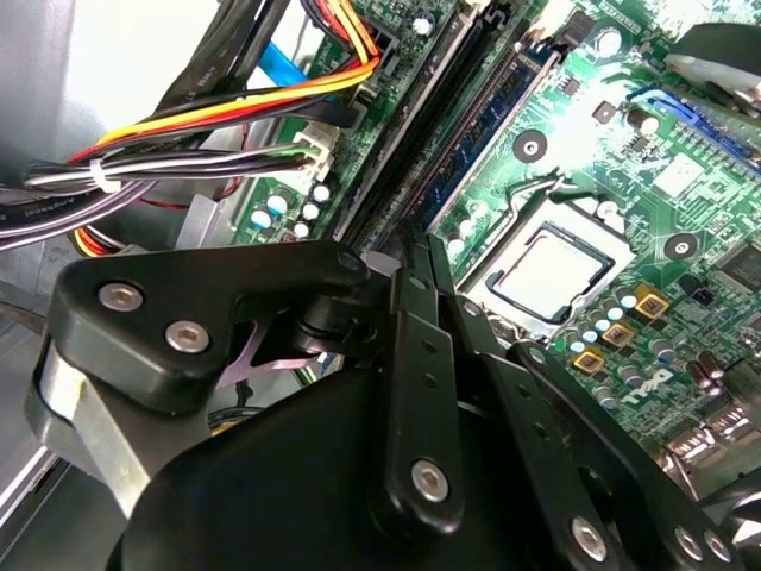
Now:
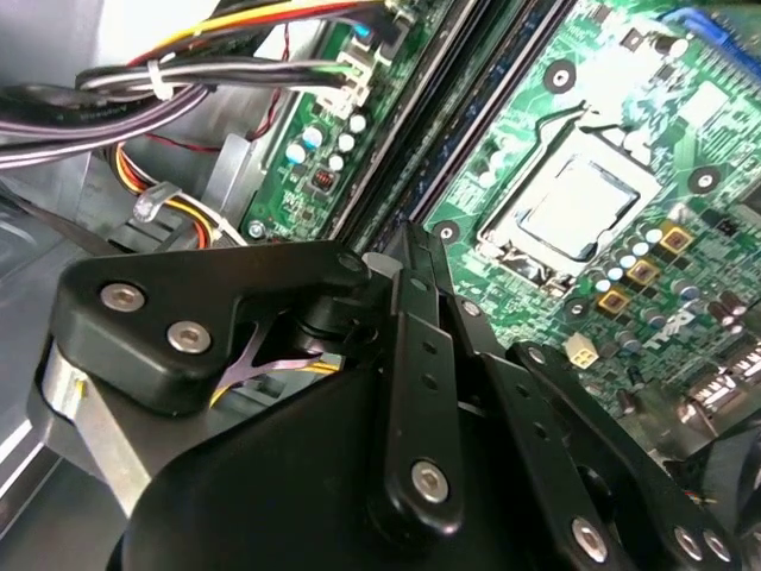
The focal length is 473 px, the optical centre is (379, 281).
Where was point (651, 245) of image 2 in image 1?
[625, 309]
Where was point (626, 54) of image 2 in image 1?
[597, 125]
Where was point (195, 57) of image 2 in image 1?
[140, 153]
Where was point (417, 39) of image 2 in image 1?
[381, 109]
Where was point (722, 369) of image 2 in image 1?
[702, 423]
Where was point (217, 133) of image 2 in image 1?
[185, 190]
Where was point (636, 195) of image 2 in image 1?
[611, 262]
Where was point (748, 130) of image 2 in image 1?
[725, 200]
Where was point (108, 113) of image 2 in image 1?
[55, 207]
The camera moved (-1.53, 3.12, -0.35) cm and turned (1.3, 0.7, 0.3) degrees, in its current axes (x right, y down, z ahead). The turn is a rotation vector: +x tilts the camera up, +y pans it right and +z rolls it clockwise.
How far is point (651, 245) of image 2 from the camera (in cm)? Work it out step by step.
Same point in image 1: (625, 309)
Lens distortion: small
Without the rotation = (625, 309) rotated by (-1.3, -0.7, -0.3) degrees = (618, 318)
Shift in y = 318 - 245 = 73 px
Pixels from centre = 318 - 281 = 37 px
Depth = (focal length × move down - pixels from centre × move ahead) / shift = (473 × 3.12 - 37 × (-0.35)) / 73 = (1475.76 - (-12.95)) / 73 = 1488.71 / 73 = 20.4 cm
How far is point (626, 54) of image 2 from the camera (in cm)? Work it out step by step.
Same point in image 1: (597, 125)
Lens distortion: small
Without the rotation = (597, 125) rotated by (-1.3, -0.7, -0.3) degrees = (588, 137)
Shift in y = 137 - 54 = 83 px
Pixels from centre = 137 - 281 = -144 px
Depth = (focal length × move down - pixels from centre × move ahead) / shift = (473 × 3.12 - (-144) × (-0.35)) / 83 = (1475.76 - 50.4) / 83 = 1425.36 / 83 = 17.2 cm
